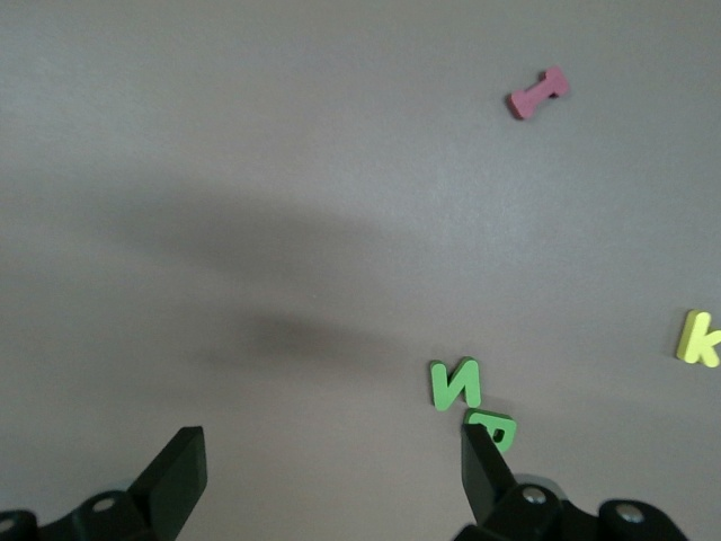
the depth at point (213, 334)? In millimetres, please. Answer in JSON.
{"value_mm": 276}
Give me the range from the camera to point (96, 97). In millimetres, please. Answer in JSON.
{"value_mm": 256}
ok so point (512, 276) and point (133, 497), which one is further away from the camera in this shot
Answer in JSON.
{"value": "point (512, 276)"}
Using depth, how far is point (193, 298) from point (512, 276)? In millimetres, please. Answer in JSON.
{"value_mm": 200}
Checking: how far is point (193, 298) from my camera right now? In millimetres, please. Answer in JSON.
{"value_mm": 272}
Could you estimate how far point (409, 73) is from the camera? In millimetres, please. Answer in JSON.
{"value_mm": 256}
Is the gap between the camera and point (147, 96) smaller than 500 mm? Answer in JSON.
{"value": true}
